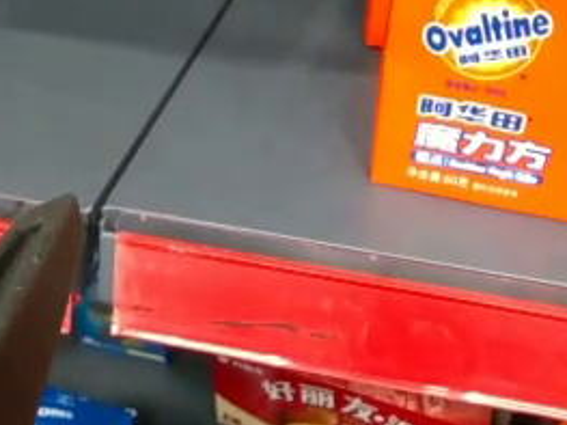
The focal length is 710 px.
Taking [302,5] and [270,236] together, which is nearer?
[270,236]

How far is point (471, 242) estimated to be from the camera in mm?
265

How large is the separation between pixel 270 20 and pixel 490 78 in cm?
18.1

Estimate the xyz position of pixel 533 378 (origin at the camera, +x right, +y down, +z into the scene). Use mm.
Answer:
(90, 60, 247)

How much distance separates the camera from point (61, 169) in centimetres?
29.8

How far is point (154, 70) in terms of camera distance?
356 mm

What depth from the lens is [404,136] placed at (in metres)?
0.270

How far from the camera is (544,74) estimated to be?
237mm

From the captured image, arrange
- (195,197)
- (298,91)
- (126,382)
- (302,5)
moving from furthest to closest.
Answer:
(126,382) → (302,5) → (298,91) → (195,197)

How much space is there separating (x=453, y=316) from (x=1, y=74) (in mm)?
247

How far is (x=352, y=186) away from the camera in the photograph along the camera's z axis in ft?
0.951

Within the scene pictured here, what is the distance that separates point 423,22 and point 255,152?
0.098 metres

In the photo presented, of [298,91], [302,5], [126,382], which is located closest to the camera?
[298,91]

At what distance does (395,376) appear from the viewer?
0.849 ft

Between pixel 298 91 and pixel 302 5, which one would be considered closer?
pixel 298 91

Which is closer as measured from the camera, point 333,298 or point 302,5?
point 333,298

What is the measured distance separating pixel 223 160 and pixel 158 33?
11.8 centimetres

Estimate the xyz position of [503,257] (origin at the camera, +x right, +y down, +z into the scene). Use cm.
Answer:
(8.2, 1.7, 25.9)

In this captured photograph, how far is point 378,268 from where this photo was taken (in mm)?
262

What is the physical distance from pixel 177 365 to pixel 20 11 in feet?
1.408

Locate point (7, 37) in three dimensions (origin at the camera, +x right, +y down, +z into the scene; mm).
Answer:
(-144, -91, 377)

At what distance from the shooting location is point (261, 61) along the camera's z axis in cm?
36.3

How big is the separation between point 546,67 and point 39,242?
0.616ft
